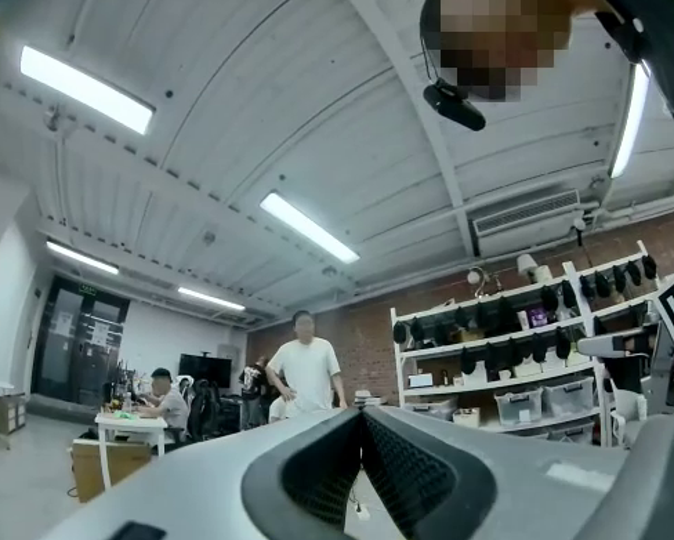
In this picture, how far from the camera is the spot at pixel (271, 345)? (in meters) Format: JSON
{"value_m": 4.7}
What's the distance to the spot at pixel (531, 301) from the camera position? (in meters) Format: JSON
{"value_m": 1.8}
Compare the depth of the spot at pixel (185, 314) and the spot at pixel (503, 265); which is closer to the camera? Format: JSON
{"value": "spot at pixel (503, 265)"}
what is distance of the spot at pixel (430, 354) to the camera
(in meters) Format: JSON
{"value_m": 2.1}
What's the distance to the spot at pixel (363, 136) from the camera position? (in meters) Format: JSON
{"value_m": 1.6}
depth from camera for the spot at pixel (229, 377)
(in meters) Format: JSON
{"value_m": 4.6}
